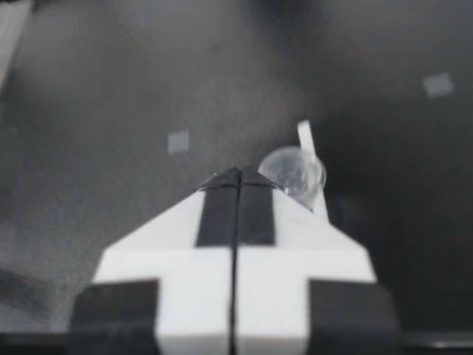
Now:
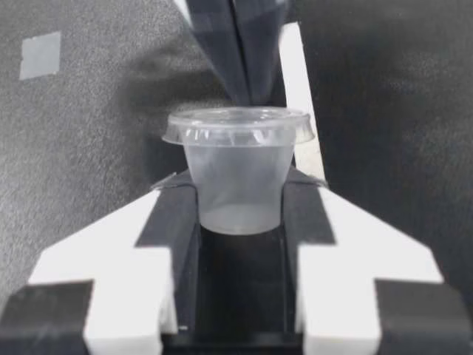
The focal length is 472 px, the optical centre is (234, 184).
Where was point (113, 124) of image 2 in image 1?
[215, 174]
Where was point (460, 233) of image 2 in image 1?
[377, 207]
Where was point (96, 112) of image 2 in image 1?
[206, 169]
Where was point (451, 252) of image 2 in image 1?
[372, 215]
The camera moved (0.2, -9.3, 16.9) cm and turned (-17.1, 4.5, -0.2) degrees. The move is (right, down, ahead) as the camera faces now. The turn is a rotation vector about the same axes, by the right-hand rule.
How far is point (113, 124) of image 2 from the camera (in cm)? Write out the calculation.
In image 1: (215, 174)
Lens distortion: small
Without the rotation = (215, 174) rotated by (17.1, -4.5, 0.2) degrees = (176, 27)
Parallax in y = 27 - 124 = -97 px
Pixels from centre = 27 - 184 = -157 px
Depth = (focal length * move down - pixels from centre * move ahead) / parallax = (472 * (-9.3) - (-157) * 16.9) / (-97) = (-4389.6 - (-2653.3)) / (-97) = -1736.3 / (-97) = 17.9 cm
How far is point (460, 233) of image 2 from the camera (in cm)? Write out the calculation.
In image 1: (377, 207)
Lens distortion: small
Without the rotation = (377, 207) rotated by (17.1, -4.5, 0.2) degrees = (341, 65)
Parallax in y = 65 - 233 = -168 px
Pixels from centre = 65 - 184 = -119 px
Depth = (focal length * move down - pixels from centre * move ahead) / parallax = (472 * (-9.3) - (-119) * 16.9) / (-168) = (-4389.6 - (-2011.1)) / (-168) = -2378.5 / (-168) = 14.2 cm
